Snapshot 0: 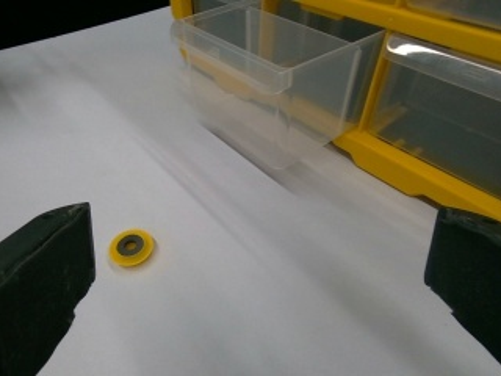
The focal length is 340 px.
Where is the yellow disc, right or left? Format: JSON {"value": "left"}
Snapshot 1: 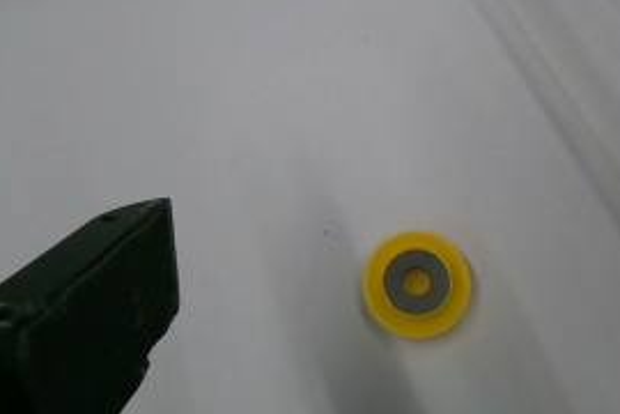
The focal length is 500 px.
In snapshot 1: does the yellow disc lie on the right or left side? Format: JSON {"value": "right"}
